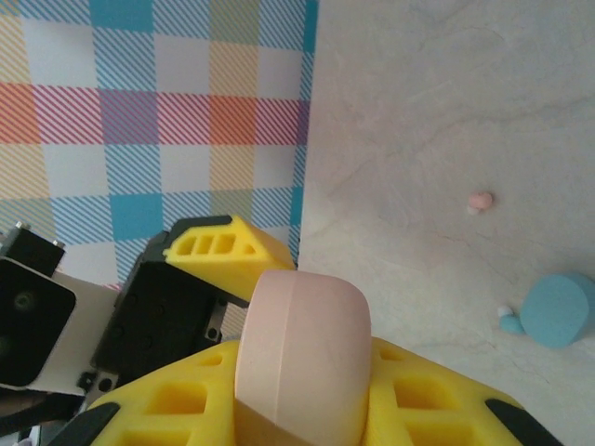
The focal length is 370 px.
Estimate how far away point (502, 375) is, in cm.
33.5
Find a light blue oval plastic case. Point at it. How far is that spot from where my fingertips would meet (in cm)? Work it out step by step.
Where the fingertips would meet: at (299, 361), depth ≈ 9.3 cm
Light blue oval plastic case: at (558, 309), depth ≈ 26.3 cm
Forward = object depth - fingertip depth = 26.3 - 9.3 = 17.0 cm
Right of the fingertips ≈ 19.1 cm
Down from the fingertips ≈ 2.7 cm
Total distance = √(forward² + right² + down²) = √(17.0² + 19.1² + 2.7²) = 25.7 cm
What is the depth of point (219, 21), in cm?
60.7
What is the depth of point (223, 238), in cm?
16.6
